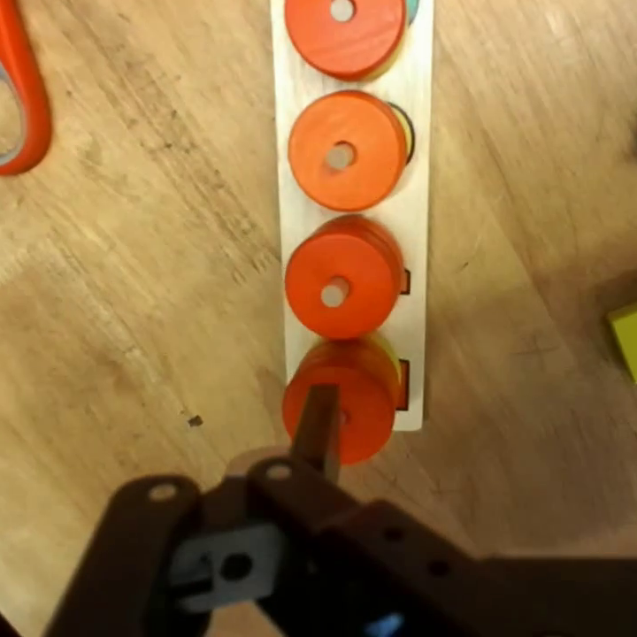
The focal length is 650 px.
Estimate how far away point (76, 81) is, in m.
0.23
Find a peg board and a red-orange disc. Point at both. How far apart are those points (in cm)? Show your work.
Peg board: pixel (416, 234), depth ≈ 22.8 cm
Red-orange disc: pixel (368, 414), depth ≈ 20.6 cm
Difference in the image plane ≈ 6.2 cm
Depth difference = 22.8 - 20.6 = 2.2 cm
Total distance = sqrt(difference in the image plane^2 + depth difference^2) = sqrt(6.2^2 + 2.2^2) = 6.6 cm
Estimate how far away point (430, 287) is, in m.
0.24
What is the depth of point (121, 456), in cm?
28.1
